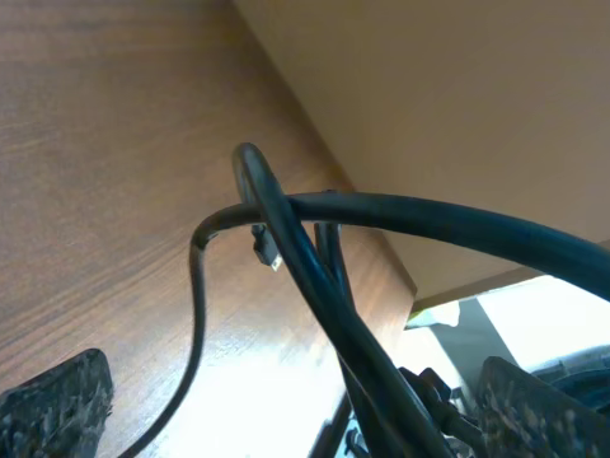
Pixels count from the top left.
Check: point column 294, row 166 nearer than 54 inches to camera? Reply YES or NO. YES.
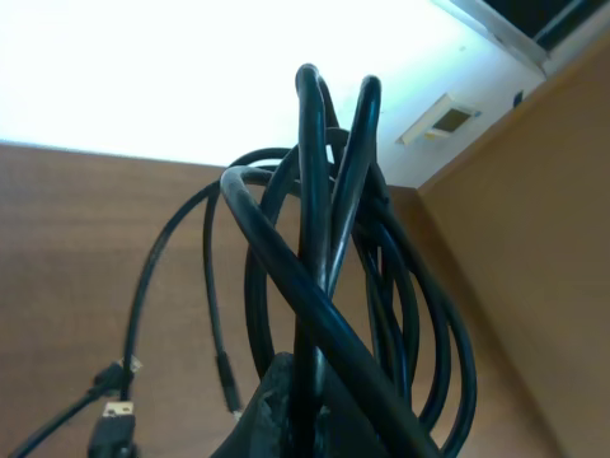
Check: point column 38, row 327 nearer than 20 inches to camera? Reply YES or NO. YES.
